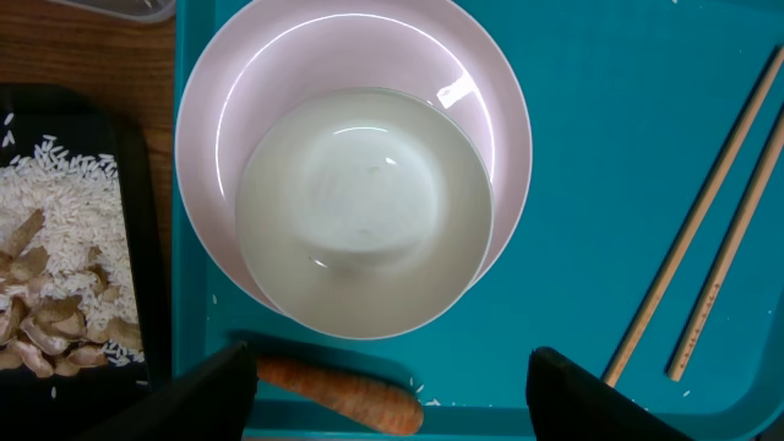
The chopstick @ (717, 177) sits 27.0 centimetres from the gripper's fingertips.
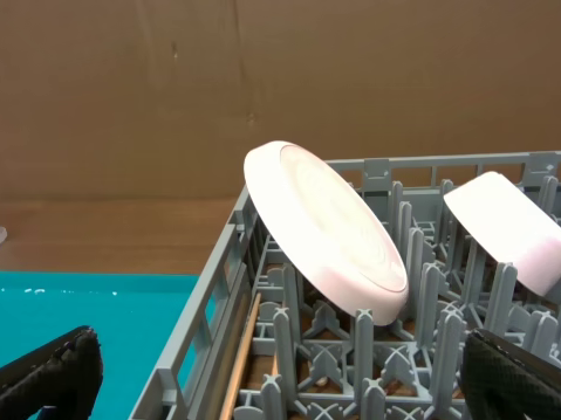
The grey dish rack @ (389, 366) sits 21.7 centimetres from the gripper's fingertips.
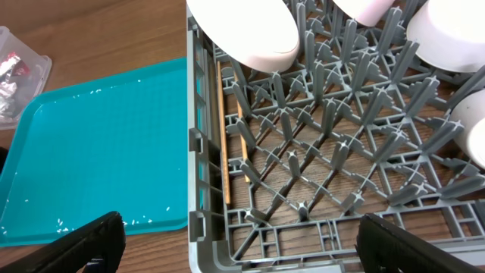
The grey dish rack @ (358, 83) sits 30.4 centimetres from the gripper's fingertips.
